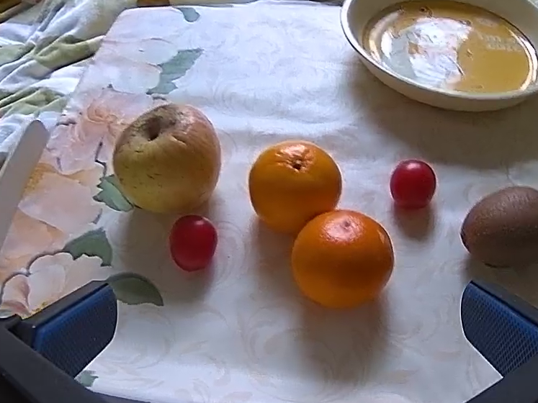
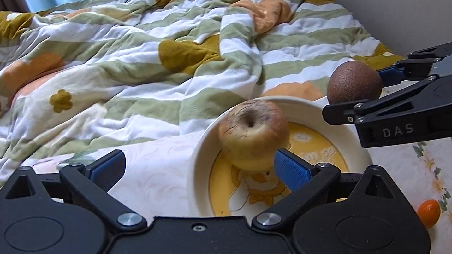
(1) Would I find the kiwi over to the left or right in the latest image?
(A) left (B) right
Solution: B
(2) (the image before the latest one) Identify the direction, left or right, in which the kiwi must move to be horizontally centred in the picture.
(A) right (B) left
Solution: B
